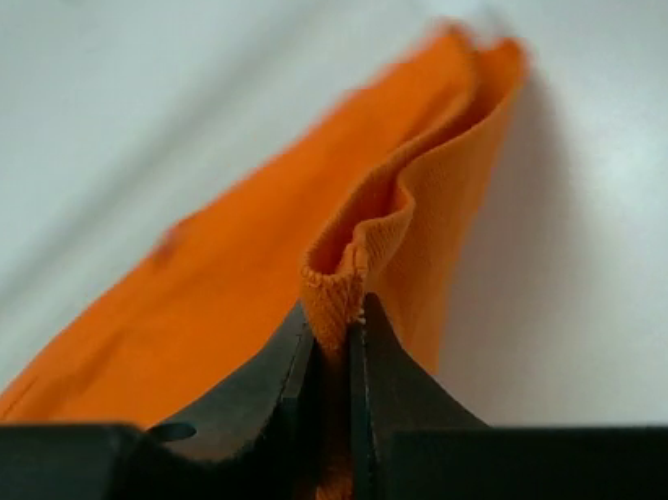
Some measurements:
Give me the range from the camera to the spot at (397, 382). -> 92 millimetres.
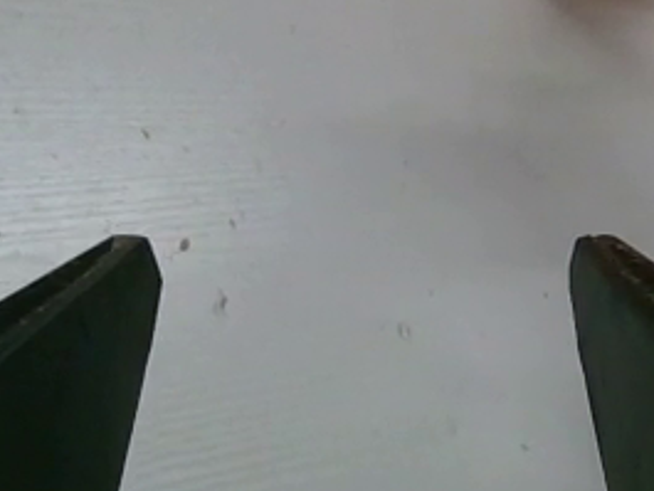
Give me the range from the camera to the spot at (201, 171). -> 395 millimetres.
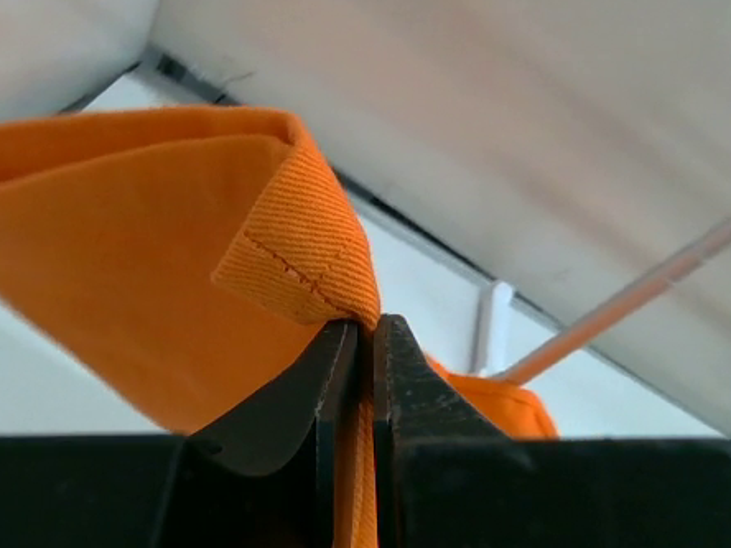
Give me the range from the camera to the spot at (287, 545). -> 54 millimetres.
